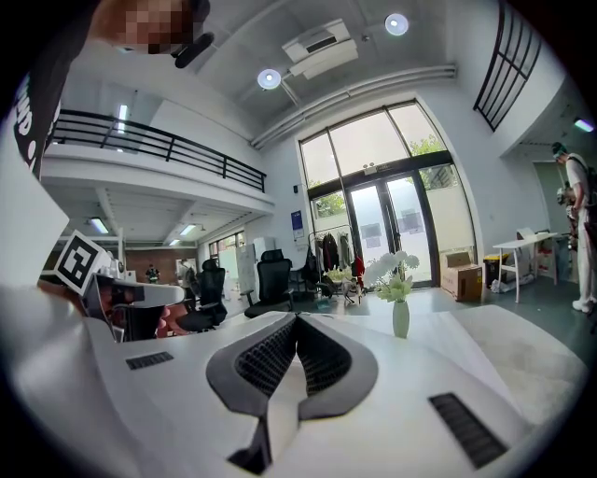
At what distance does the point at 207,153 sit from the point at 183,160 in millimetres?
640

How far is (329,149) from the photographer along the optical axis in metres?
3.410

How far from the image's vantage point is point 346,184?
10.254 ft

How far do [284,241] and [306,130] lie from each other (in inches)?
128.74

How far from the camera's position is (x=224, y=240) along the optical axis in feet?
17.565

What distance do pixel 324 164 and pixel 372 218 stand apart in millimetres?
1939

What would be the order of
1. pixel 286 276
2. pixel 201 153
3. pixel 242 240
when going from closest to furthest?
pixel 286 276 → pixel 201 153 → pixel 242 240

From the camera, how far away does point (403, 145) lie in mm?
2442

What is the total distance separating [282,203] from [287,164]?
3.796 ft

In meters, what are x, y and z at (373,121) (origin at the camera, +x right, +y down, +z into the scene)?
(1.974, -3.160, 2.771)

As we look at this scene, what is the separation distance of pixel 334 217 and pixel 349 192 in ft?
2.320

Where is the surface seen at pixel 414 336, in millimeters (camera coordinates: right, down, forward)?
(393, 322, 339)

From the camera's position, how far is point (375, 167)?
2.753 metres

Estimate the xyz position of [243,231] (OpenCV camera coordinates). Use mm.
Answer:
(-1887, -365, 4652)

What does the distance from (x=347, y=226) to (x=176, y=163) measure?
385.5cm

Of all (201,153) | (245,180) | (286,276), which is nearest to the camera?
(286,276)

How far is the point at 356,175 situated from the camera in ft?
9.818

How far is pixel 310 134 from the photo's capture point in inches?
142.94

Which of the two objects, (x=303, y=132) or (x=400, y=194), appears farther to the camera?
(x=303, y=132)

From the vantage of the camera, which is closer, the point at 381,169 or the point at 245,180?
the point at 381,169

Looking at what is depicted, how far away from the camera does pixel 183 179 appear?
2.013 meters

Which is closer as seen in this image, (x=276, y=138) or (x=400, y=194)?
(x=400, y=194)

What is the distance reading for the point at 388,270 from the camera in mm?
381
